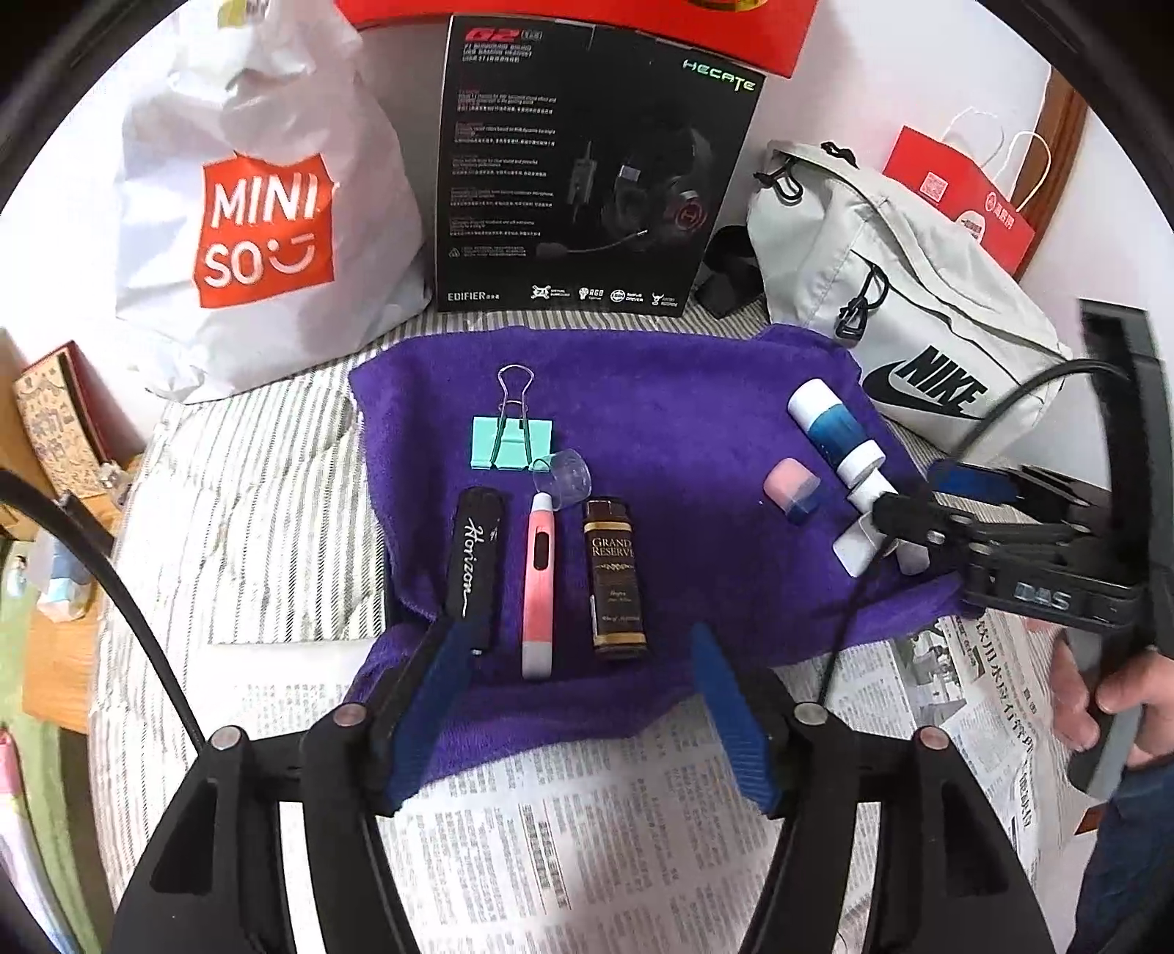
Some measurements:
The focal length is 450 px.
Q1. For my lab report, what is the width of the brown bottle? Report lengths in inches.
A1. 0.8 inches

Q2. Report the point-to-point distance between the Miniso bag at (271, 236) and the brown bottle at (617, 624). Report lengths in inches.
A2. 10.1 inches

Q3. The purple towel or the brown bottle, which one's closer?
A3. the brown bottle

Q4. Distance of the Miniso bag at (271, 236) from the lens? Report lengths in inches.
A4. 6.2 inches

